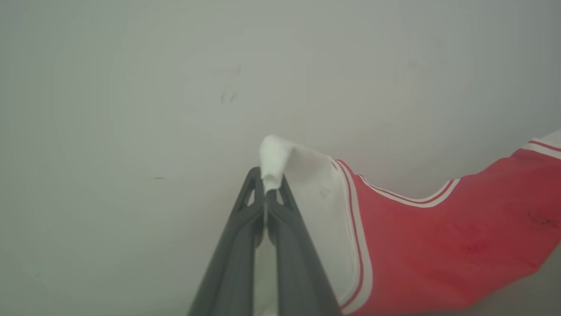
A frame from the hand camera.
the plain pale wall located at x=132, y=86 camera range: 0.282 metres
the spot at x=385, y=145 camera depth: 0.370 metres
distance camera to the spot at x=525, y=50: 0.348 metres
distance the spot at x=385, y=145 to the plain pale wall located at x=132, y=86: 0.358 metres
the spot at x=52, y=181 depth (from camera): 0.308 metres
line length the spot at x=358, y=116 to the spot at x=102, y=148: 0.351 metres
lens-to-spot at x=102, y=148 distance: 0.304 metres
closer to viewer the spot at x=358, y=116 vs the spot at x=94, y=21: the spot at x=94, y=21
